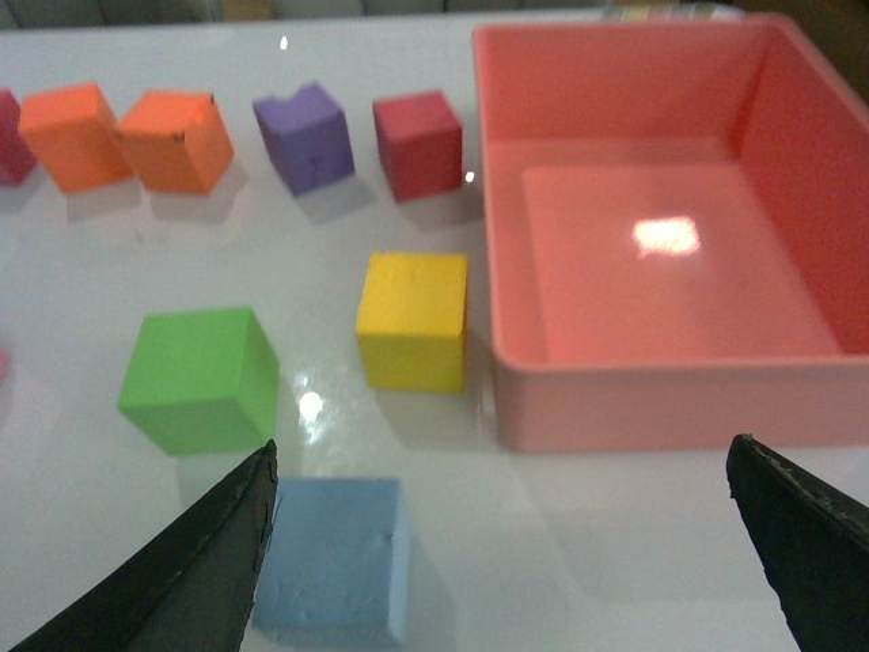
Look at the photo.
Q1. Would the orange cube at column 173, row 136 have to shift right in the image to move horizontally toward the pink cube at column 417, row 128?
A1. yes

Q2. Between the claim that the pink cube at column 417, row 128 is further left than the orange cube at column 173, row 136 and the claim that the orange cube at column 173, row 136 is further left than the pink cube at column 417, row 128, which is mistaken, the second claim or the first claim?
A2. the first claim

